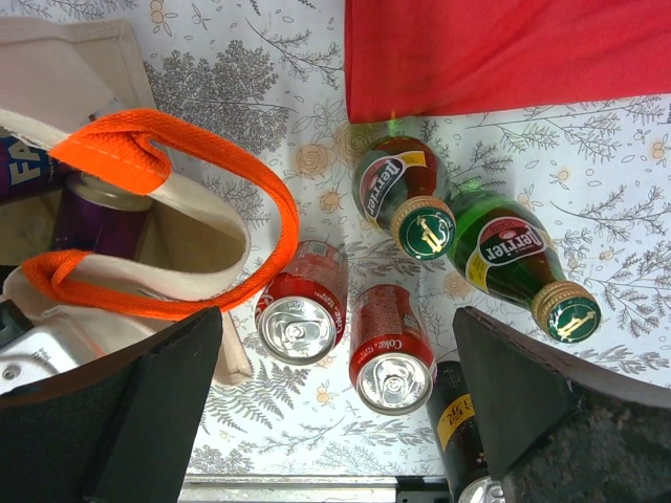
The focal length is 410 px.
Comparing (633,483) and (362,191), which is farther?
(362,191)

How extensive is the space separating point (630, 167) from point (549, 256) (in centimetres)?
18.7

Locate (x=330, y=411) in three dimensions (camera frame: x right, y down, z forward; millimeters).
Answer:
(-9, 167, 442)

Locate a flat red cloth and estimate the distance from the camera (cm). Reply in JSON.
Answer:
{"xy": [503, 53], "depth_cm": 30.8}

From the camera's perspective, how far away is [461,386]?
0.366 m

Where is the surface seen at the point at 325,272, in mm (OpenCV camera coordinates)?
(-10, 12, 306)

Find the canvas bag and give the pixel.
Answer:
(63, 63)

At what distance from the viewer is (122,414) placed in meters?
0.082

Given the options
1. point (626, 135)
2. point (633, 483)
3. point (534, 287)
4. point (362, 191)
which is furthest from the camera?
point (626, 135)

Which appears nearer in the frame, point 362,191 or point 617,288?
point 362,191

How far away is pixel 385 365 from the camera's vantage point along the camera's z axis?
28.8 cm

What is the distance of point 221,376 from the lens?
0.418 m

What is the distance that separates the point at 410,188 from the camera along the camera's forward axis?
0.707 feet

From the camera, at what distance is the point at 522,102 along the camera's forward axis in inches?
12.85

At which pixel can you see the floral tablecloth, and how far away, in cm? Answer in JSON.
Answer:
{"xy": [263, 63], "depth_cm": 33.2}

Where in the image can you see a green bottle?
[404,193]

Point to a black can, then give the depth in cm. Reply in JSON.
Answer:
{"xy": [456, 420], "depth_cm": 33.0}

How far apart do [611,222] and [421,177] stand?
0.800 ft

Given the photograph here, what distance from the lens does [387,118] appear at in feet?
1.073

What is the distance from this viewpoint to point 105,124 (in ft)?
0.518

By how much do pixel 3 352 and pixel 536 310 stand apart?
0.786 ft

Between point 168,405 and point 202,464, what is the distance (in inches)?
17.32
